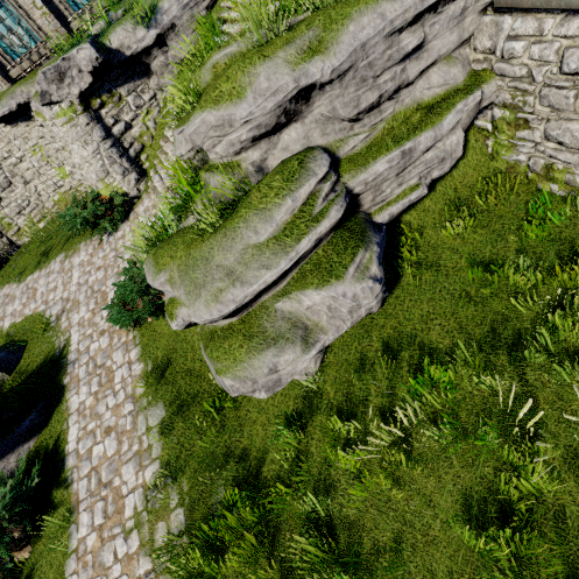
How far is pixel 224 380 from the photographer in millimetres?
5469

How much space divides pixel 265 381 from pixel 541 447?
3400 millimetres

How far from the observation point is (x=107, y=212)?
40.6 ft

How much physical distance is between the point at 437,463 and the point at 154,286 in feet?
16.6

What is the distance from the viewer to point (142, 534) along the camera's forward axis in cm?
611

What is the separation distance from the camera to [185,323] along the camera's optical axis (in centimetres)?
613

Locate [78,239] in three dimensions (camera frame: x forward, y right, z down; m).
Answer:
(13.21, -7.48, -1.81)

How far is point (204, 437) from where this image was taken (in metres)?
6.48

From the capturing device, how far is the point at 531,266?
18.7 ft

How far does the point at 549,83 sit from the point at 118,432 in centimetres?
933

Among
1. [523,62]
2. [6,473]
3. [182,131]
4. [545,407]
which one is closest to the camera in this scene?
[545,407]

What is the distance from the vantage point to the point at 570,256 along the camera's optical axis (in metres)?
5.50

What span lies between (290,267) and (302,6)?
14.7 feet

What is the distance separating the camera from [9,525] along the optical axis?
273 inches

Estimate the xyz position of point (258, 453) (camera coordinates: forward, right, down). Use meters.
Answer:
(6.32, -0.52, 2.69)

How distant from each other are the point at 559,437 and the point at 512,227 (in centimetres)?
328

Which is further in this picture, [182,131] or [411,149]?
[182,131]

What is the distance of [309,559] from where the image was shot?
4714 mm

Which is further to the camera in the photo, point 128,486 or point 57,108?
point 57,108

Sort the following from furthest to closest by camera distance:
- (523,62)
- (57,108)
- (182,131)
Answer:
(57,108), (182,131), (523,62)

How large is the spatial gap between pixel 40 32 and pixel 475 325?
1792 centimetres

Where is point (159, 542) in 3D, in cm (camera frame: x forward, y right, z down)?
(592, -199, 384)

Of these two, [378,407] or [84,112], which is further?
[84,112]
